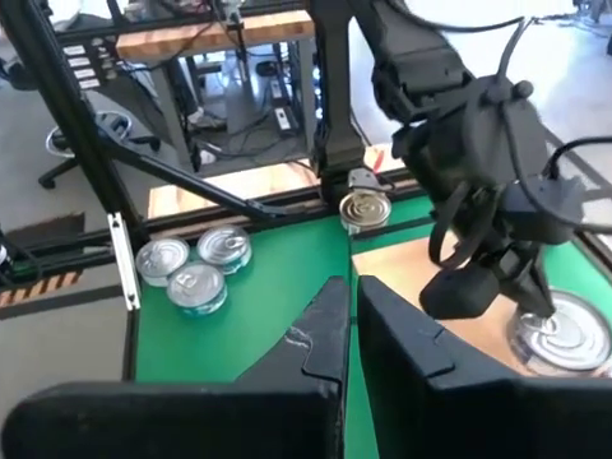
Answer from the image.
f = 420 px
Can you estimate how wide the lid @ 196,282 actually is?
0.085 m

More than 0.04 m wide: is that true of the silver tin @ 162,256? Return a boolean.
true

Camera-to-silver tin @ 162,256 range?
0.680 m

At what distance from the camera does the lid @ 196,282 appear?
0.638 m

